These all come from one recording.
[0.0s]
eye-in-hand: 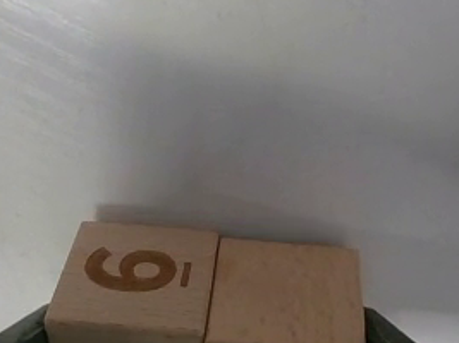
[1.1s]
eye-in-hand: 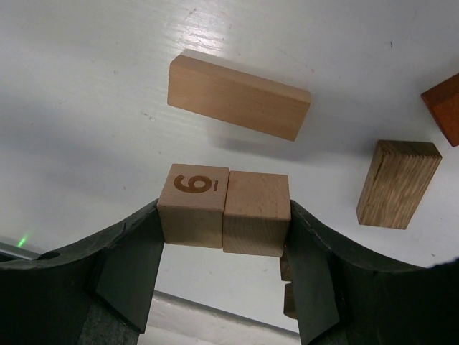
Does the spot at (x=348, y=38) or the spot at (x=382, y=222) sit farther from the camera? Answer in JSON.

{"result": "spot at (x=382, y=222)"}

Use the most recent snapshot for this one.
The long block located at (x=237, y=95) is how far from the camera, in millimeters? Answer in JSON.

{"result_mm": 148}

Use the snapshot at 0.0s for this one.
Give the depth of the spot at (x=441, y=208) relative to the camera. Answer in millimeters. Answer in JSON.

{"result_mm": 136}

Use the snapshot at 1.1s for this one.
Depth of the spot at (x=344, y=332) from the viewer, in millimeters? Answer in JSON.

{"result_mm": 70}

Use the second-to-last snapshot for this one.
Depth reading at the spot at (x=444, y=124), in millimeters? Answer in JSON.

{"result_mm": 124}

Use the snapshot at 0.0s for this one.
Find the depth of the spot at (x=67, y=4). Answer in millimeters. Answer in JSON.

{"result_mm": 121}

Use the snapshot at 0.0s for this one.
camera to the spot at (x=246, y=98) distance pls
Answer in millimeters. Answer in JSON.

{"result_mm": 127}

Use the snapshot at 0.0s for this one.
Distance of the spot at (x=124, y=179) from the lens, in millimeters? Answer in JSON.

{"result_mm": 142}

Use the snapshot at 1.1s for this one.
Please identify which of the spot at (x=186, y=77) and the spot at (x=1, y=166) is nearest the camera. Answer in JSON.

{"result": "spot at (x=186, y=77)"}

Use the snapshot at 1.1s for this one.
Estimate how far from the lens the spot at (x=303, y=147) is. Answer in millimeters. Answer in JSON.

{"result_mm": 175}

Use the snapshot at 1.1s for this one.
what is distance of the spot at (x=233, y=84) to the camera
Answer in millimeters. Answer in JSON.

{"result_mm": 145}

